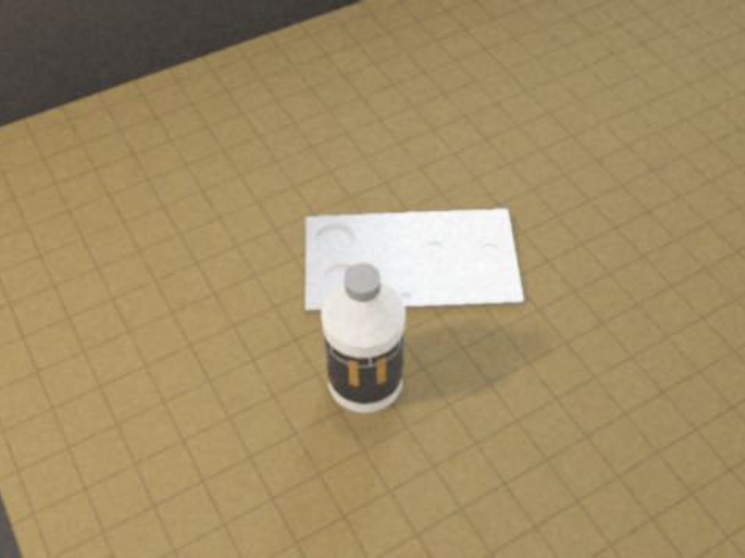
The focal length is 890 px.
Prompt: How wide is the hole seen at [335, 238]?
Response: 1.7 in.

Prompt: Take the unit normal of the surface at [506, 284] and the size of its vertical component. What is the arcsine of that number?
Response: 90 degrees.

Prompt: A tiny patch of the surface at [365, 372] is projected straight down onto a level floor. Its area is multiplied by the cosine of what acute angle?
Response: 90 degrees.

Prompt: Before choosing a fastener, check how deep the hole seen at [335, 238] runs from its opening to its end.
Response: 0.2 in.

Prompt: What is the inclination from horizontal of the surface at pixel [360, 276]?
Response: 0 degrees.

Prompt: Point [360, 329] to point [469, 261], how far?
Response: 8.8 in.

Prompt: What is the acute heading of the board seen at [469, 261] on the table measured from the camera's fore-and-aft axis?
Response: 88 degrees.

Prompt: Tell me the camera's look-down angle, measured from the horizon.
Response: 53 degrees.

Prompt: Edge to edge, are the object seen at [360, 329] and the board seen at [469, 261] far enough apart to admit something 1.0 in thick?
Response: Yep.

